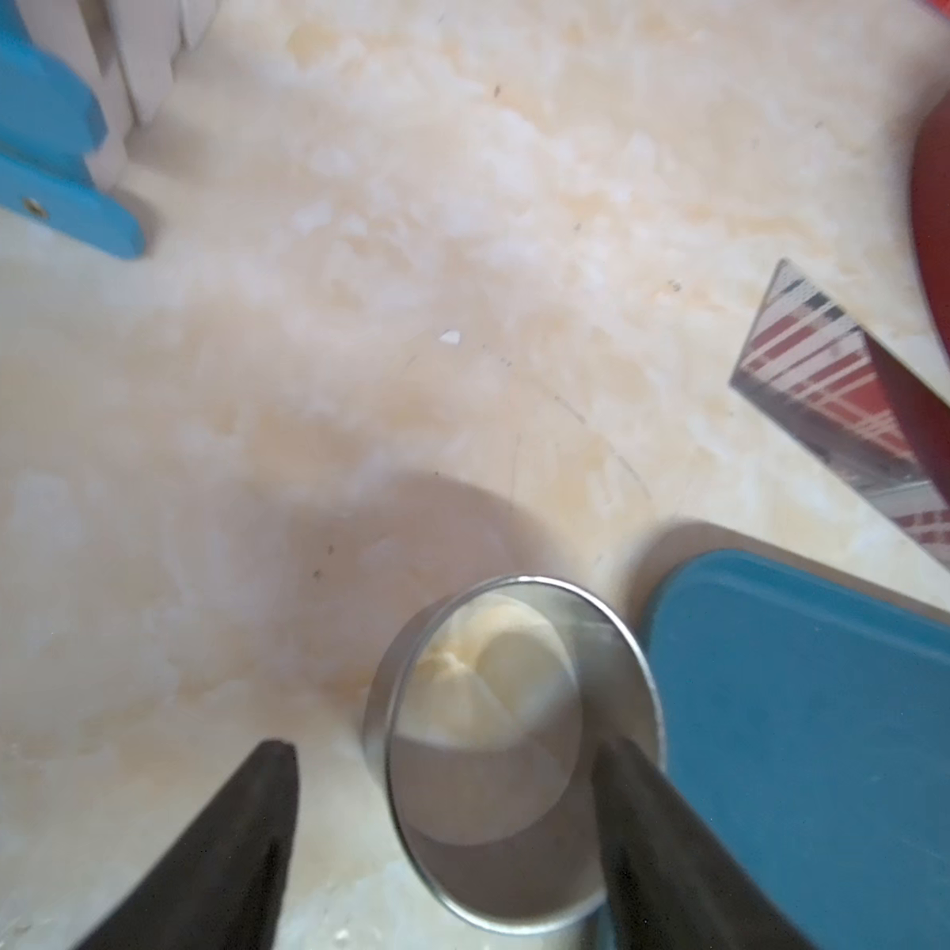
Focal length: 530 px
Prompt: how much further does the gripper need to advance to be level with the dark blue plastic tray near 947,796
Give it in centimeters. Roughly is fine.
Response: roughly 5 cm

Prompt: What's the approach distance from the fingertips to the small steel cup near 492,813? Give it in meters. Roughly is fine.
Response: roughly 0.03 m

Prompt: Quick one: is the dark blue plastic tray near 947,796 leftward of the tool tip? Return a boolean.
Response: false

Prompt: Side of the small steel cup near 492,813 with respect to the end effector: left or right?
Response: right

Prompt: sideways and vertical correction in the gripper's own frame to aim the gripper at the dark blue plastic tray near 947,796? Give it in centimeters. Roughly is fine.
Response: 18 cm to the right, then 9 cm down

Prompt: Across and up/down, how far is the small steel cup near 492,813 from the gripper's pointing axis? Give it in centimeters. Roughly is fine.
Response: 1 cm to the right, then 6 cm down

